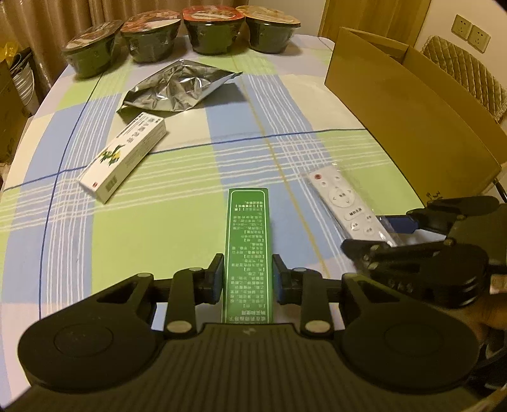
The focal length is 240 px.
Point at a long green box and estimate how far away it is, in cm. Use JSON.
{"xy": [249, 238], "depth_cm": 15.0}
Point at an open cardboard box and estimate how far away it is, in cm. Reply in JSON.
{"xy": [412, 111], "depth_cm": 23.7}
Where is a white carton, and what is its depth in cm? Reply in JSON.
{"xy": [124, 161], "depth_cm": 22.7}
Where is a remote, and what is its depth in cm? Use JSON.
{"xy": [342, 202], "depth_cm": 24.2}
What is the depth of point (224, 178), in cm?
25.4
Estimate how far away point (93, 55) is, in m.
0.322
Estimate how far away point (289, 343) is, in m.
0.055
